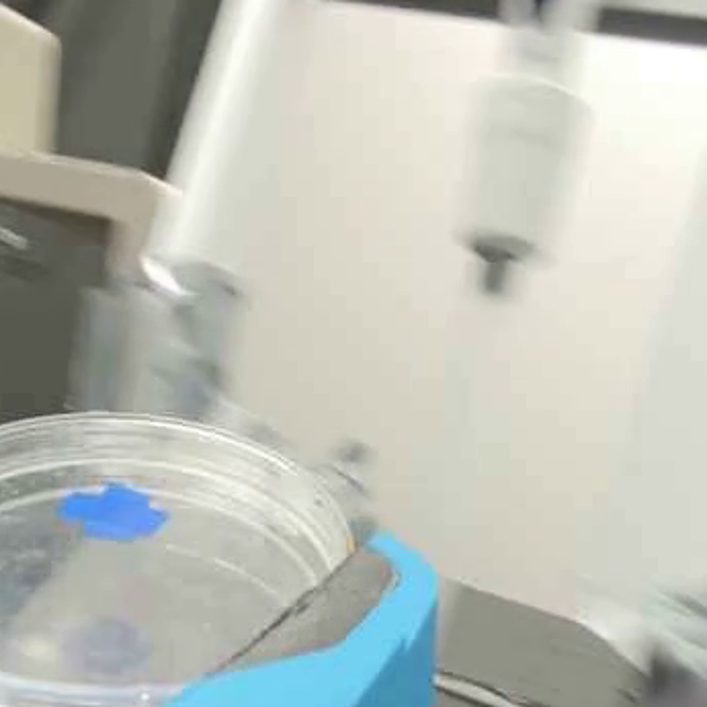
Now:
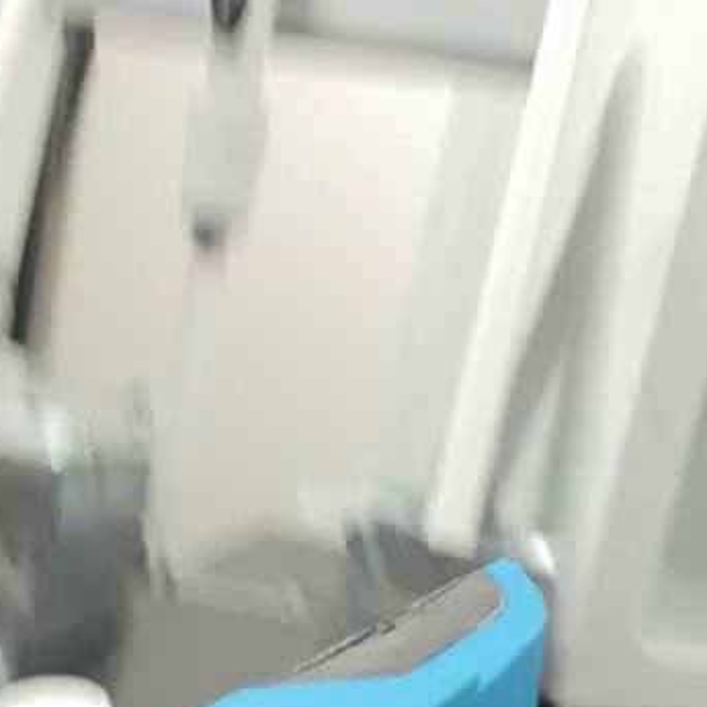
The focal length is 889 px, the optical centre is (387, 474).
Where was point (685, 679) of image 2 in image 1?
out of view
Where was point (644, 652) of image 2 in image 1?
out of view
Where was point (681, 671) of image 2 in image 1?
out of view
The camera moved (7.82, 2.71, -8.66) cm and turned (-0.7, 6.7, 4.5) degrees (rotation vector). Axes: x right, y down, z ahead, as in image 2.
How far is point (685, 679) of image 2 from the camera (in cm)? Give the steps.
Same point in image 1: out of view, so can't triangulate
Depth by eye ≈ 41.2 cm
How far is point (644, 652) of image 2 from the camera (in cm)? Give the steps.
Same point in image 1: out of view, so can't triangulate
Depth by eye ≈ 40.1 cm
